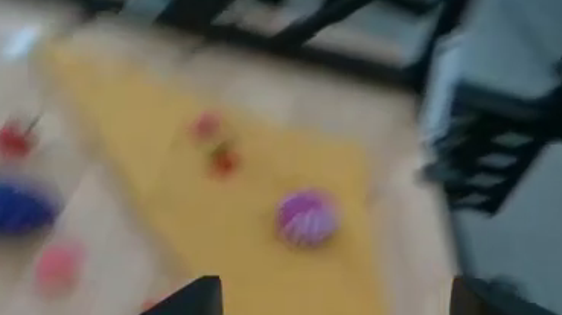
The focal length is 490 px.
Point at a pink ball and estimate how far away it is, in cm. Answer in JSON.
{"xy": [308, 213], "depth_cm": 44.3}
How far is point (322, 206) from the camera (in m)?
0.450
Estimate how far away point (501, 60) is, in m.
3.092
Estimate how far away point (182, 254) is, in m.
0.414
